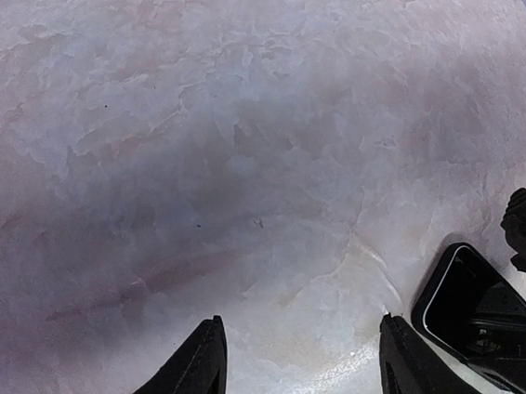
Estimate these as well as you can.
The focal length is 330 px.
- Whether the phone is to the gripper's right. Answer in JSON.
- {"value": true}
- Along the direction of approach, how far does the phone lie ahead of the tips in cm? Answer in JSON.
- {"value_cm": 7.8}
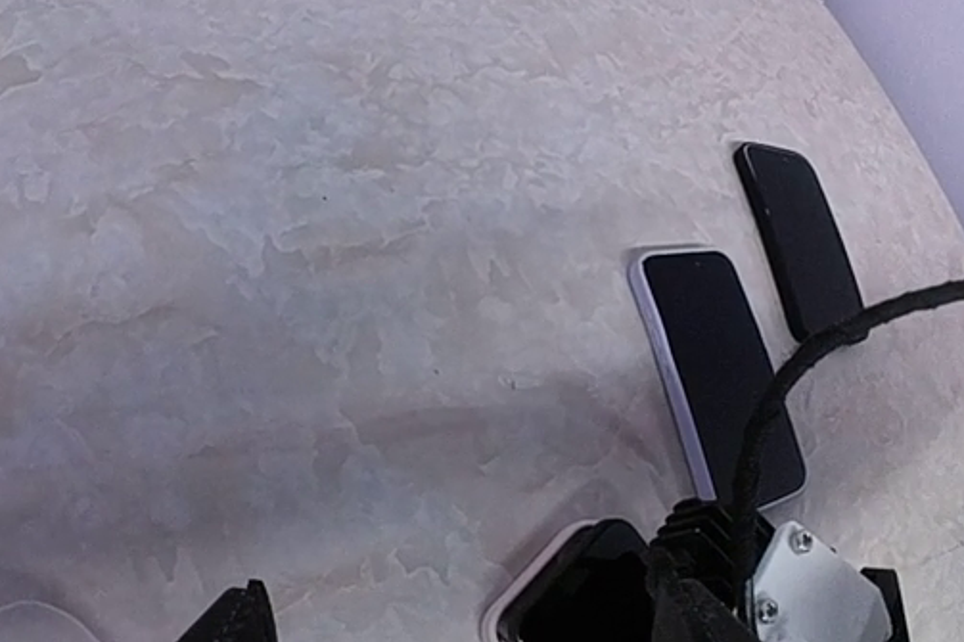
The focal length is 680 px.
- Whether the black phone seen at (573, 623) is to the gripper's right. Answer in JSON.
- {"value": true}
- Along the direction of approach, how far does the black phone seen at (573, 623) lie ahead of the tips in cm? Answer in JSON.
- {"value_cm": 9.0}
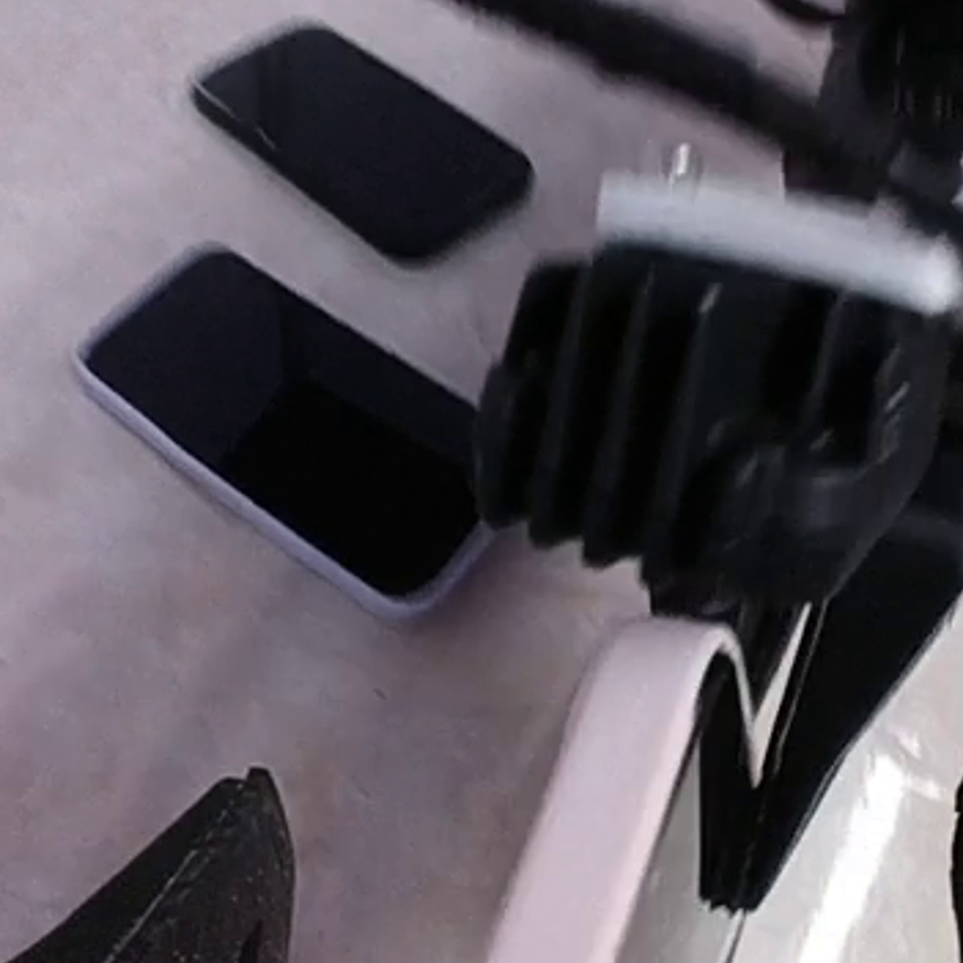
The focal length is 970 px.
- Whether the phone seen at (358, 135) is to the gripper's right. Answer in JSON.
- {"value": false}
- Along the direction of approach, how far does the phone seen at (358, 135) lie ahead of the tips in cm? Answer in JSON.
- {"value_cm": 32.3}
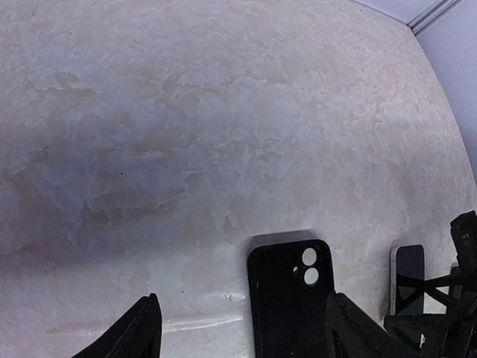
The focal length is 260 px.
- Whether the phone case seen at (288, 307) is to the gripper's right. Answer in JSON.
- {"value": true}
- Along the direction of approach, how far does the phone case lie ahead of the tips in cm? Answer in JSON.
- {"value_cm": 7.0}
